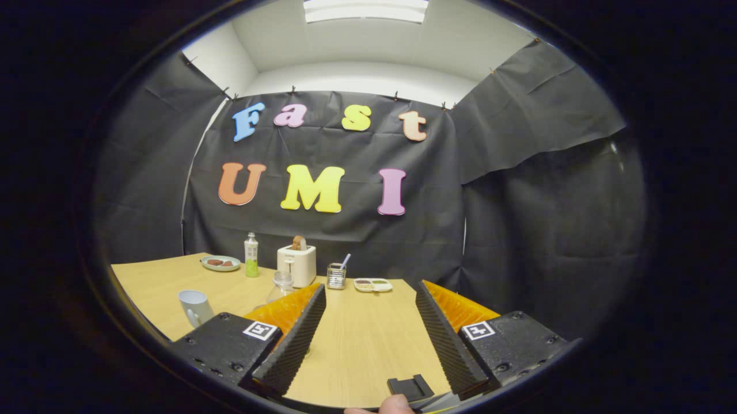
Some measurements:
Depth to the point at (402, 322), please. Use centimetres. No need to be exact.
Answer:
The point at (402, 322) lies at roughly 42 cm from the camera.
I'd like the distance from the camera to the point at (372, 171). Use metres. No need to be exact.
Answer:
The point at (372, 171) is at a depth of 1.04 m.
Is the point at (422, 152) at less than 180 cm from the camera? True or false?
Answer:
true
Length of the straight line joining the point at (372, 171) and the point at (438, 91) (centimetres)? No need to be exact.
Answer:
As the crow flies, the point at (372, 171) to the point at (438, 91) is 107 cm.
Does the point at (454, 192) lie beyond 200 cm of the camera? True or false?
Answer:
false
